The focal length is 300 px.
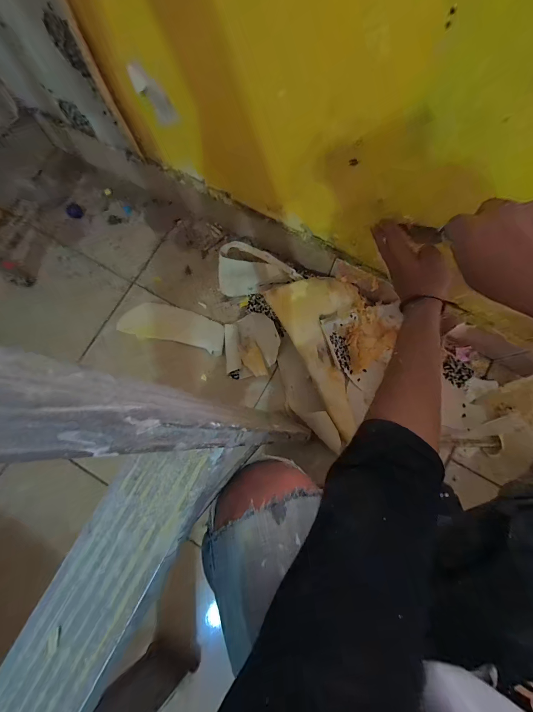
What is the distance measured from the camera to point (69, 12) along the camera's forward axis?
1.318 ft

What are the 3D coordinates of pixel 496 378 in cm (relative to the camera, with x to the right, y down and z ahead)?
(49.9, 5.0, 64.2)

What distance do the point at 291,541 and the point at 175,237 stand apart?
0.71 metres

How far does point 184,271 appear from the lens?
27.95 inches

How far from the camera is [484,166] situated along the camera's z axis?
31.9cm

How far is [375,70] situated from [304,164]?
162 millimetres

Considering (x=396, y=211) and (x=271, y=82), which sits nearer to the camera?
(x=271, y=82)

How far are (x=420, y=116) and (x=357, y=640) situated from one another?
500 millimetres

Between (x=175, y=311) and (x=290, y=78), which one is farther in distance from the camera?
(x=175, y=311)

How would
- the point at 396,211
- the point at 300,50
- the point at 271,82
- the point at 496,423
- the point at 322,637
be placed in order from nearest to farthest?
1. the point at 322,637
2. the point at 300,50
3. the point at 271,82
4. the point at 396,211
5. the point at 496,423

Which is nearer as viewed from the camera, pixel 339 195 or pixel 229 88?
pixel 229 88

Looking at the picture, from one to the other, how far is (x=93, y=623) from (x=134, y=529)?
7.3cm

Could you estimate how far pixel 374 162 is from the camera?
1.280ft

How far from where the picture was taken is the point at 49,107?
2.091 feet

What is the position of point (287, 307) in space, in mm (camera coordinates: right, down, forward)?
(40, -91, 552)

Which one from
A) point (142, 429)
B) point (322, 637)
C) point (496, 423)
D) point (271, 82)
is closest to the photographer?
point (142, 429)

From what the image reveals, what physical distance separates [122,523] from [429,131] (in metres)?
0.49

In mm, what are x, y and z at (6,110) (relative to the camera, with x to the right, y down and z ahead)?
(-580, -546, 660)

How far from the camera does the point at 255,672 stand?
195mm

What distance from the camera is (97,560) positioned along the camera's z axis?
9.60 inches

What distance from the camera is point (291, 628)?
0.23m

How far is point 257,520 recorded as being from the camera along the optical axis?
0.810ft

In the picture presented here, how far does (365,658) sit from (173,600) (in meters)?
0.52
